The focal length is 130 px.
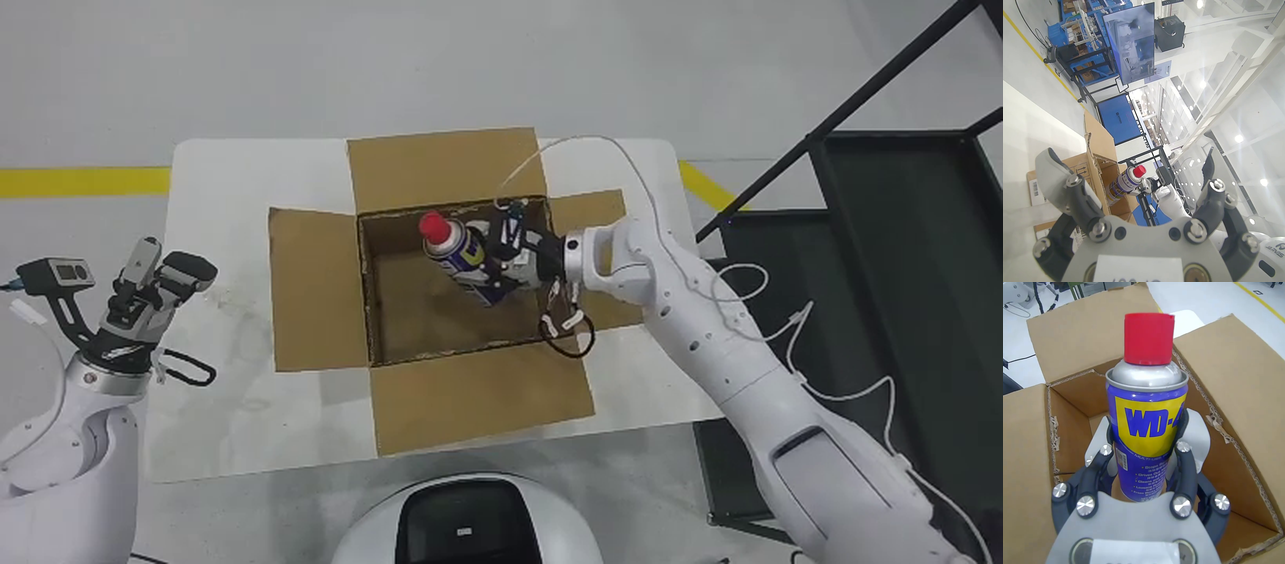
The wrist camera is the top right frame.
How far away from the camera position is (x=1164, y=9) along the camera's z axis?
3.319 m

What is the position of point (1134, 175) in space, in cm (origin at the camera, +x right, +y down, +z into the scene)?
(-2.7, 10.5, 38.7)

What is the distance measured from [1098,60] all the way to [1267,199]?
266.61 inches

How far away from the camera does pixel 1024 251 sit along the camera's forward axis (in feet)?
0.717

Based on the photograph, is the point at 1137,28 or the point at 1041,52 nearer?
the point at 1041,52

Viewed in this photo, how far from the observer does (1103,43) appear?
2.874m

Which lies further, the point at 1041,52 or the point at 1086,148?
the point at 1041,52

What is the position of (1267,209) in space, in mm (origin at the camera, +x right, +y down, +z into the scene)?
(4527, 2503, 4161)

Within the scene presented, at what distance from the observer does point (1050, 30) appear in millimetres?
2507

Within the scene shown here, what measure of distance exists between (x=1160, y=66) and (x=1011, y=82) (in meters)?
3.094

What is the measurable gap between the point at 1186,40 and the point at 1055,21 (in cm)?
344.5

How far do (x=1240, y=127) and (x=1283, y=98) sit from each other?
60.81 inches

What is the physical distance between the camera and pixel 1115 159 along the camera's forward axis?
0.568 metres

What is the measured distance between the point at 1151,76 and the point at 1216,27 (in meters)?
2.352

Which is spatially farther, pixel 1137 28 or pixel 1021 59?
pixel 1137 28

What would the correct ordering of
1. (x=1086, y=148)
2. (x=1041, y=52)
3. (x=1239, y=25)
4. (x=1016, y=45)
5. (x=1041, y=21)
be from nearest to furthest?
(x=1086, y=148)
(x=1016, y=45)
(x=1041, y=52)
(x=1041, y=21)
(x=1239, y=25)

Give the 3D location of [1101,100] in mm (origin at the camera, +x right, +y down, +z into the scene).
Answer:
(-1322, -1255, 3982)

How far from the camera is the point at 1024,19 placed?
5.443 feet

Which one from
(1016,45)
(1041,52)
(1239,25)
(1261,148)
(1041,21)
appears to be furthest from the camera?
(1261,148)

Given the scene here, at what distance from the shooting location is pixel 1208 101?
16.299ft

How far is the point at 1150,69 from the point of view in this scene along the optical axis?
311.0cm

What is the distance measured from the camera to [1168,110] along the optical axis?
601.8 centimetres

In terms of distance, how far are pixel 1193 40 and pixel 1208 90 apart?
2024mm
